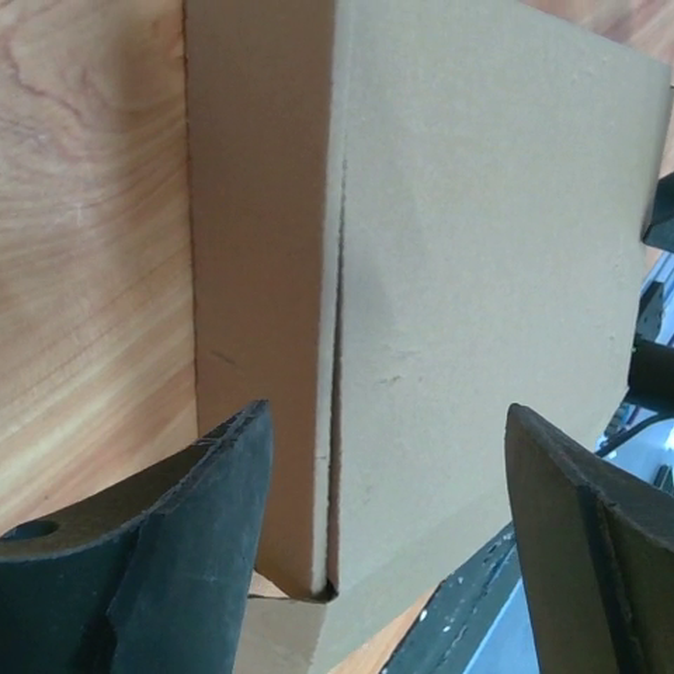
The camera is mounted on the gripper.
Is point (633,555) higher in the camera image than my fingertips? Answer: no
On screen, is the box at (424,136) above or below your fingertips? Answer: above
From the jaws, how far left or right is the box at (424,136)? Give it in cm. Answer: right: 1.0 cm
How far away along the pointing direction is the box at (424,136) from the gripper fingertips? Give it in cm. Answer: 7.5 cm
